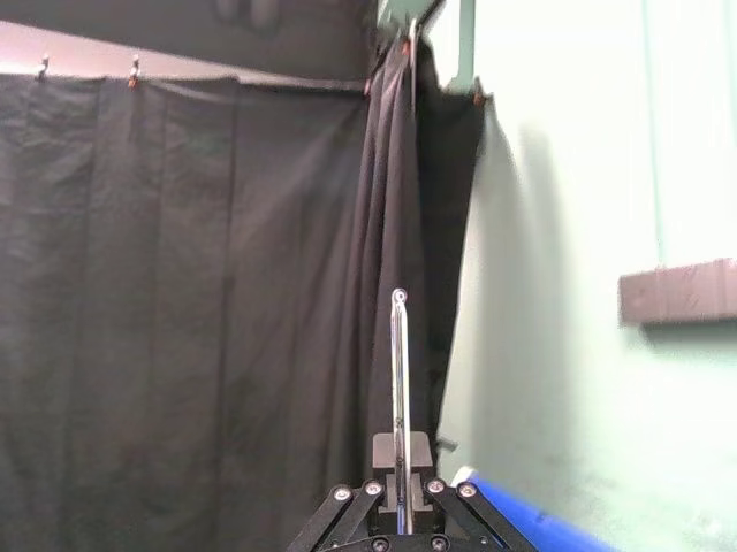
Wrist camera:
- Which of the spot at pixel (612, 105) and the spot at pixel (643, 442) is at the greater distance from the camera? Answer in a sentence.
- I'd go with the spot at pixel (612, 105).
- Based on this photo, what's the distance between the spot at pixel (294, 82) and the spot at pixel (202, 239) in m? Tell me briefly.
- Straight line: 0.54 m.
- The spot at pixel (202, 239) or the spot at pixel (460, 38): which one is nearer the camera? Tell me briefly.
- Going with the spot at pixel (202, 239).
- Am I right that the spot at pixel (162, 33) is closer to the camera than the spot at pixel (294, 82), or not? Yes or no?
- No.
- What's the straight distance from the spot at pixel (643, 442) over to the spot at pixel (162, 33) in m? Tell me briefly.
- Estimated: 2.33 m.
- what depth is the spot at pixel (511, 33) at
Measure in m. Tell me briefly.
- Depth: 1.29 m.
